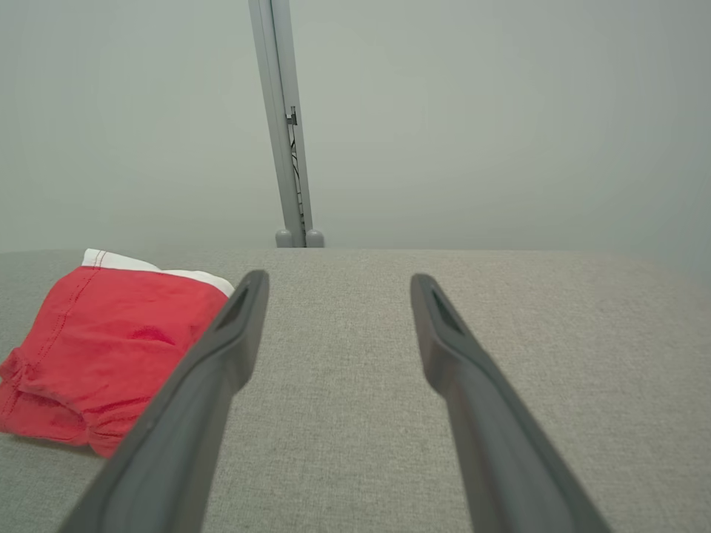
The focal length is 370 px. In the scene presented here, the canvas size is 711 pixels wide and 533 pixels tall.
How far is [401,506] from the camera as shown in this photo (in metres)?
0.210

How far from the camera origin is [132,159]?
73.6cm

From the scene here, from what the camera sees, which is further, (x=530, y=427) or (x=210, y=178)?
(x=210, y=178)

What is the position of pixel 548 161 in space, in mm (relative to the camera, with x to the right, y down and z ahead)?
(347, -192, 654)

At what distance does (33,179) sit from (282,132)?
2.034 feet

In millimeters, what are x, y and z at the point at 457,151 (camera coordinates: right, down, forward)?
(185, -212, 662)

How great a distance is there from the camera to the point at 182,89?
650mm

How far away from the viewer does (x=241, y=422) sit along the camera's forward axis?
254 mm

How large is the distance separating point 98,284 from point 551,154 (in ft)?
2.305

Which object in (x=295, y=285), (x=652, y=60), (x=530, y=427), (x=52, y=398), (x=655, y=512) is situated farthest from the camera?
(x=652, y=60)

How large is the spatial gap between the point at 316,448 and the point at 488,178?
59.7 cm

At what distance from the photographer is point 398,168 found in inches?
27.23

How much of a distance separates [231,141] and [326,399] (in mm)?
593

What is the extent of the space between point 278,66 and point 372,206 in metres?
0.307

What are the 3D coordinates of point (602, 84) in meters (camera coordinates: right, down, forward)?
(0.399, -0.296, 0.577)

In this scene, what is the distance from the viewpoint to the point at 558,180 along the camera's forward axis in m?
0.671

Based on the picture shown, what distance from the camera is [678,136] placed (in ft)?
1.980

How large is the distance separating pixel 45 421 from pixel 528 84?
2.406ft

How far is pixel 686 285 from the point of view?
1.281 ft

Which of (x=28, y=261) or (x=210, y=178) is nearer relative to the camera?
(x=28, y=261)

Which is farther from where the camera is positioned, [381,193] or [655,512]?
[381,193]

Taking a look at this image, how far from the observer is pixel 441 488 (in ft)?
0.712

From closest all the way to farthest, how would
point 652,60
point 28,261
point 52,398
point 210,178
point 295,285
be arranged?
1. point 52,398
2. point 295,285
3. point 28,261
4. point 652,60
5. point 210,178
